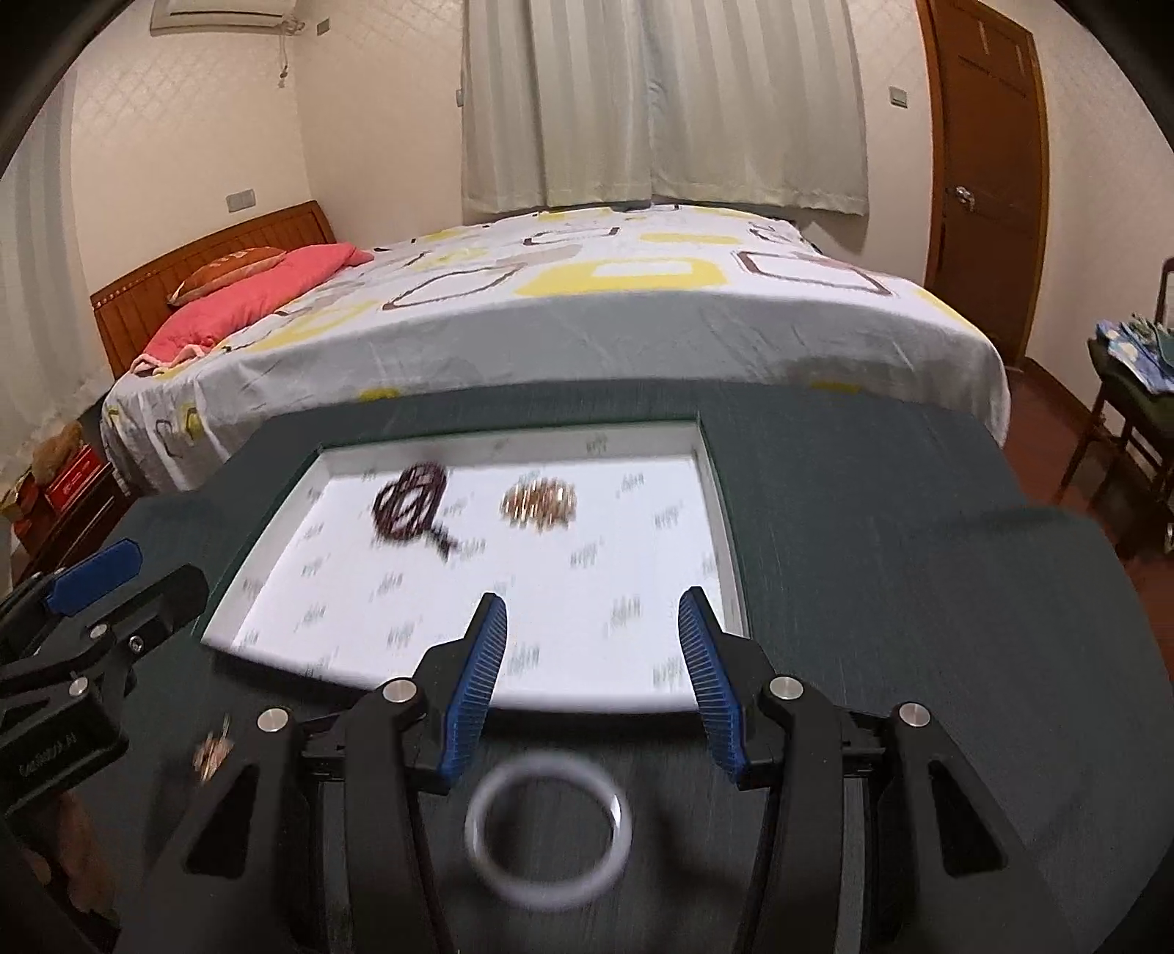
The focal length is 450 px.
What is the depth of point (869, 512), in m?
0.268
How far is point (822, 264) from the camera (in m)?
0.581
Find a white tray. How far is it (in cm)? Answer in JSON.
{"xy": [328, 601], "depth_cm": 25.0}
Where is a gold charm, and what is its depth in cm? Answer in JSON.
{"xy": [544, 505], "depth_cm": 29.3}
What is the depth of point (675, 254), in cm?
62.4
